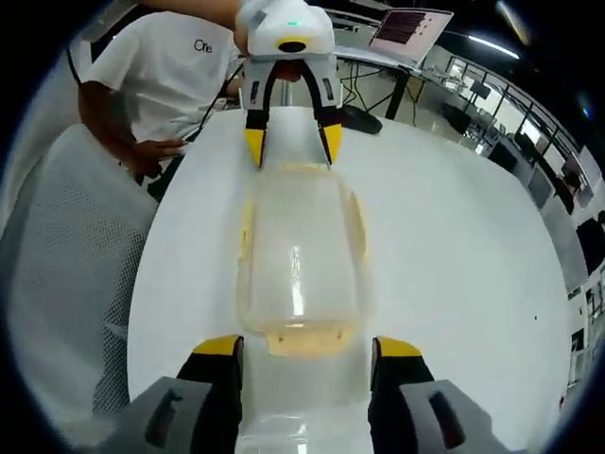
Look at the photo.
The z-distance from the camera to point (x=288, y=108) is 13.7 in.
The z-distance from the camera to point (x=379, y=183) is 9.6 in.
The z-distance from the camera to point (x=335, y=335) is 5.6 in.
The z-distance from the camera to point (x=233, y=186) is 8.5 in.
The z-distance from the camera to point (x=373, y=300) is 6.4 in.
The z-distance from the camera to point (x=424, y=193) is 9.7 in.
